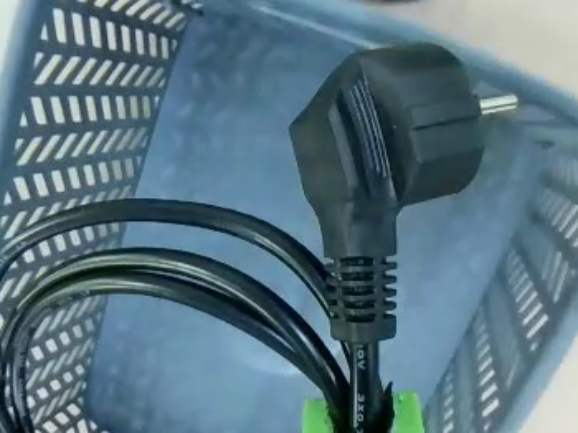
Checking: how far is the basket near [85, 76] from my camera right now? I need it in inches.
10.0 in
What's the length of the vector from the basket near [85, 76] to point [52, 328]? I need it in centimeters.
14.3 cm
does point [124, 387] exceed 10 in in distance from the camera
Yes
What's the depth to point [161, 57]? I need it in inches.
11.9 in
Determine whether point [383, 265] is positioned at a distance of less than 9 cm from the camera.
No
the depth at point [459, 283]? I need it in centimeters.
30.0 cm
